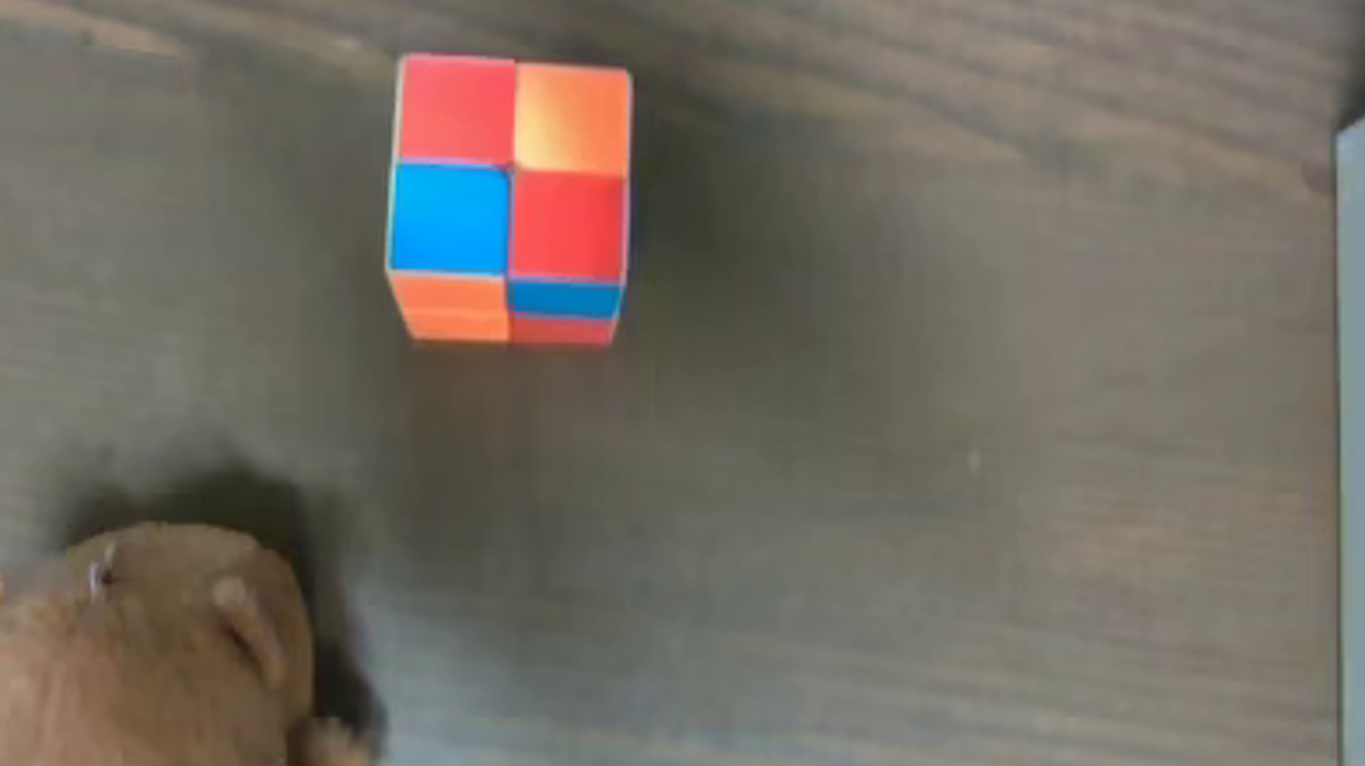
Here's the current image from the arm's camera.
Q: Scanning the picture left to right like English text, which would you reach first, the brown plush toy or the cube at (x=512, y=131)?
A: the brown plush toy
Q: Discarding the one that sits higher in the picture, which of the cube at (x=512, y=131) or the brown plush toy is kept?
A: the brown plush toy
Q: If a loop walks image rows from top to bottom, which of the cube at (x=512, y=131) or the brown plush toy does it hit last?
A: the brown plush toy
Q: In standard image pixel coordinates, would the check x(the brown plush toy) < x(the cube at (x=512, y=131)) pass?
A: yes
